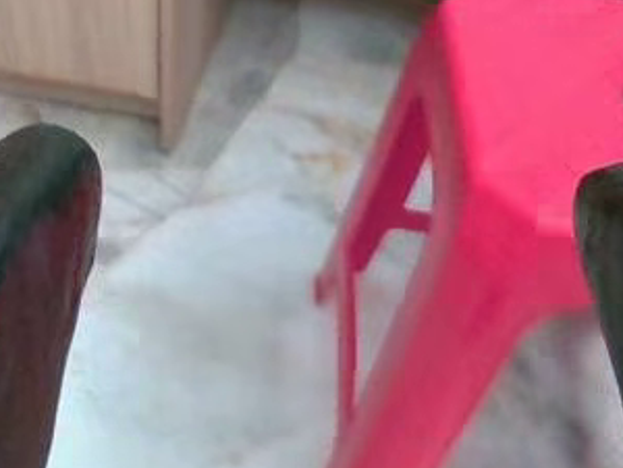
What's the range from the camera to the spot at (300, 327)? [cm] 95.6
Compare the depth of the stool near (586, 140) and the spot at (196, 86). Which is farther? spot at (196, 86)
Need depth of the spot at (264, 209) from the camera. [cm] 106.4
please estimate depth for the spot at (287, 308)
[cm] 97.1
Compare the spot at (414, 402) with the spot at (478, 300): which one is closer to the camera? spot at (478, 300)
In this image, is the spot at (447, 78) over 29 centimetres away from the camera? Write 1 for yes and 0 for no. 1
